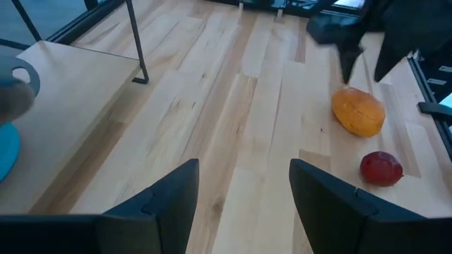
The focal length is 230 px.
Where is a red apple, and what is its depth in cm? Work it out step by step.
Position in the image: (380, 166)
Endpoints: (381, 152), (381, 186)
Size in pixels = 186 − 152 = 34 px
True size ≈ 4.7 cm
Depth = focal length × true size / size in pixels = 230 × 4.7 / 34 = 31.8 cm
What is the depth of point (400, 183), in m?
0.33
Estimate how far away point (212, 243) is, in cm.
26.5
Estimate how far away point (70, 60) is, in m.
0.38
